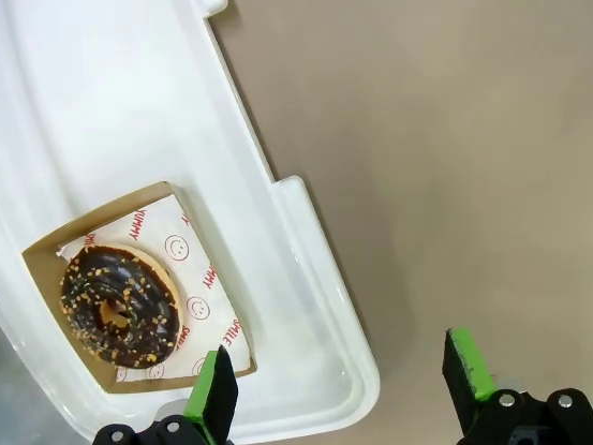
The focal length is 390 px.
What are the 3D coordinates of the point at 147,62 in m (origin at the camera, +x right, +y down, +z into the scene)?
(-0.090, -0.097, 0.210)

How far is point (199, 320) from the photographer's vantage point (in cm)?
25.7

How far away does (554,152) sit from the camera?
206mm

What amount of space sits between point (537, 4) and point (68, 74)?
305 mm

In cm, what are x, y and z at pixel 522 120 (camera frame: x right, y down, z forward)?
(13.7, -6.3, 20.3)

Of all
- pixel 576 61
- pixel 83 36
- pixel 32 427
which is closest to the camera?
pixel 576 61

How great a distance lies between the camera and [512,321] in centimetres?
24.5

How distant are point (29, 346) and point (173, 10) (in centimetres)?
30.9

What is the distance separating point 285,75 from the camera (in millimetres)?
213

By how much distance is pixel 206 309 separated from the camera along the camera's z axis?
0.254 meters

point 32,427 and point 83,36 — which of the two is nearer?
point 83,36

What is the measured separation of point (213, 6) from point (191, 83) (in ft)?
0.159

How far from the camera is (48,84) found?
22.1 cm

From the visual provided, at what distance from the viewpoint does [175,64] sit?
209mm

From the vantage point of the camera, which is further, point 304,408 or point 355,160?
point 304,408

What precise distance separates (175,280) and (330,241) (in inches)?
4.22

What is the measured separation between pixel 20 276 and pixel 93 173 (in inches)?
5.27

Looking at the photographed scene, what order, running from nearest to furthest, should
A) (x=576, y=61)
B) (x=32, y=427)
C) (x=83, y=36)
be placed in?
(x=576, y=61) < (x=83, y=36) < (x=32, y=427)

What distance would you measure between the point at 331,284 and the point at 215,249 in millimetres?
77

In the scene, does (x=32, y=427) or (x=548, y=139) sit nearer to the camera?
(x=548, y=139)

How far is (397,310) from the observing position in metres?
0.250

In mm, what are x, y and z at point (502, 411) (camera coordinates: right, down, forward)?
(53, 48, 82)

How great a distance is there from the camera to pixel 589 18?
17.4cm
